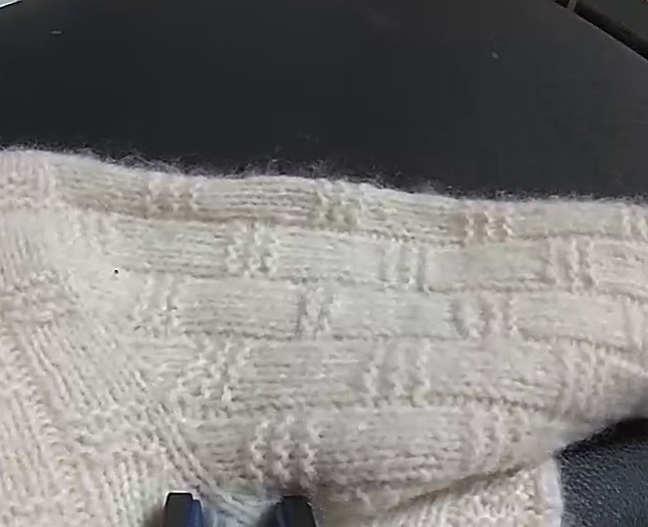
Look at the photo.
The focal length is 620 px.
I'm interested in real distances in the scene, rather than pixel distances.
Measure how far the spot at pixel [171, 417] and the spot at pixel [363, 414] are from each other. 3.9 cm.
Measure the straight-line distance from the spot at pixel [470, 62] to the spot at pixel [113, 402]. 26.1 cm.
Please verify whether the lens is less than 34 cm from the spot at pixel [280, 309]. Yes.
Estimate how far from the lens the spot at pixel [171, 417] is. 11.7 cm.
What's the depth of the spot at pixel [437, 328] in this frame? 13.6 cm.
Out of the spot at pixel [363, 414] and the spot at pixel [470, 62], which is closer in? The spot at pixel [363, 414].
